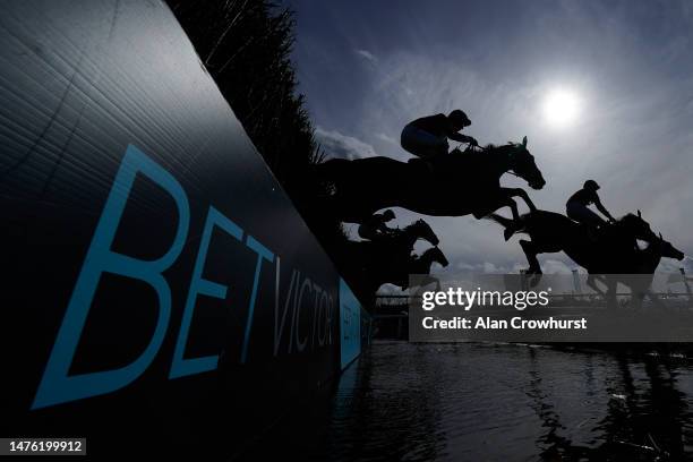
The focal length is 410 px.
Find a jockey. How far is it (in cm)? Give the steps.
Location: (435, 134)
Endpoints: (401, 143), (470, 123)
Apparent span = √((470 − 401)² + (143 − 123)²) = 72 px
True span ≈ 75.0 cm
Distance from the camera = focal length × true span ÷ apparent span = 410 × 75.0 ÷ 72 = 427.1 cm
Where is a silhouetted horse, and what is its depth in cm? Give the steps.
Location: (431, 185)
Endpoints: (323, 180), (542, 178)
Apparent span = √((542 − 323)² + (180 − 178)²) = 219 px
True span ≈ 241.1 cm
Distance from the camera = focal length × true span ÷ apparent span = 410 × 241.1 ÷ 219 = 451.4 cm
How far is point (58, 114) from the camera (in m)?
1.204
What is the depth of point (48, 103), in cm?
119.1
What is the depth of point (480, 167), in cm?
490.2
